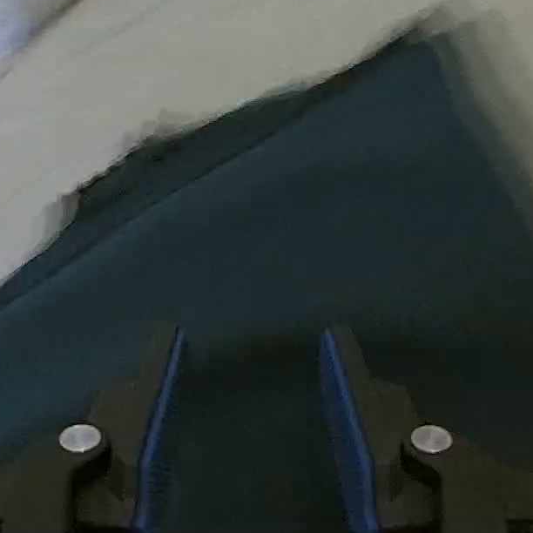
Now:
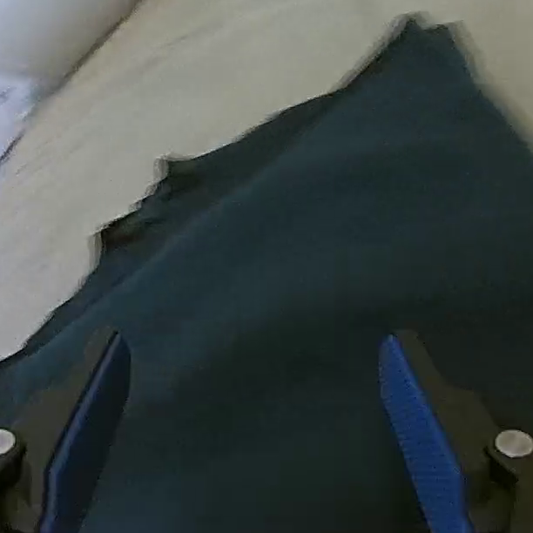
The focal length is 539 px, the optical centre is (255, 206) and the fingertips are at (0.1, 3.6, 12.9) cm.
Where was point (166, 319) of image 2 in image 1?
[132, 299]
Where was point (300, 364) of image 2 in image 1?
[272, 371]
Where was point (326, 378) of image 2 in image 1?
[299, 390]
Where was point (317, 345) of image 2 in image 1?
[292, 353]
